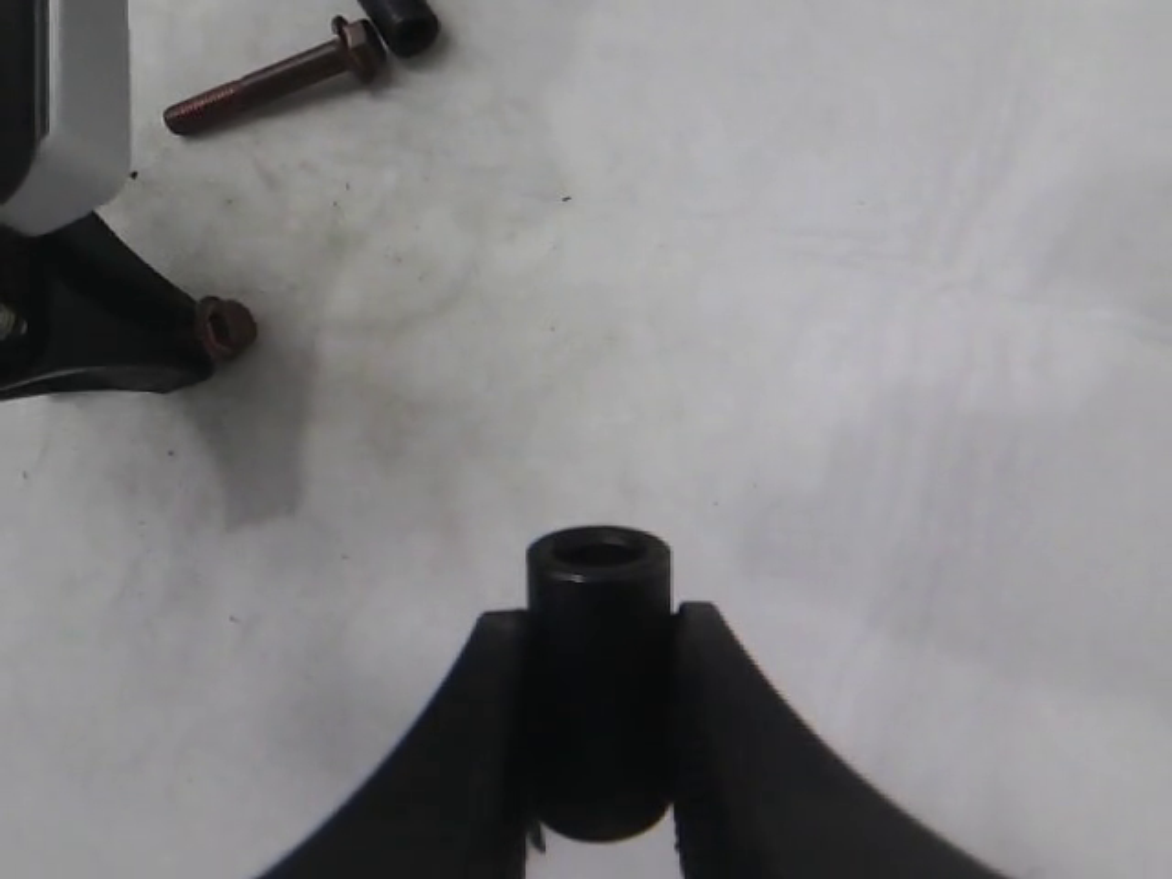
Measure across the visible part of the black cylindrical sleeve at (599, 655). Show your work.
Real span ≈ 3.7 cm
Edges: (594, 841), (603, 526)
Apparent span = √((603 - 594)² + (841 - 526)²) = 315 px
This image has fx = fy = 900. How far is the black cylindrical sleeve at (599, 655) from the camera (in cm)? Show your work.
Depth = focal length × real span / apparent span = 900 × 3.7 / 315 = 10.6 cm
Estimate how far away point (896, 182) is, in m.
0.233
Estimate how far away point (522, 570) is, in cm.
24.3
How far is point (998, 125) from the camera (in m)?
0.229
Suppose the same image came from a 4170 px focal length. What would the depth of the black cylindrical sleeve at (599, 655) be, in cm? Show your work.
Depth = focal length × real span / apparent span = 4170 × 3.7 / 315 = 49.0 cm
